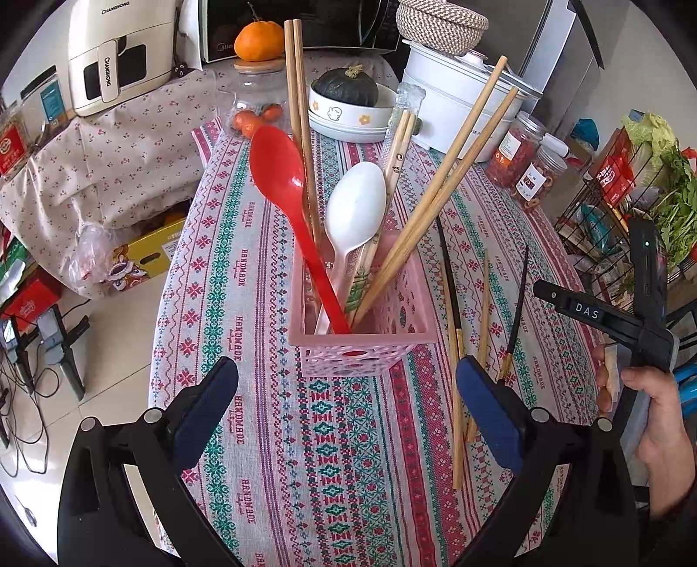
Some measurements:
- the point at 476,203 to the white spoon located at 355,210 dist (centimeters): 31
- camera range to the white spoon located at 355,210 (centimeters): 14
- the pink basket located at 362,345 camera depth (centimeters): 13
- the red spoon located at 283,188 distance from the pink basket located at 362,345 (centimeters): 9
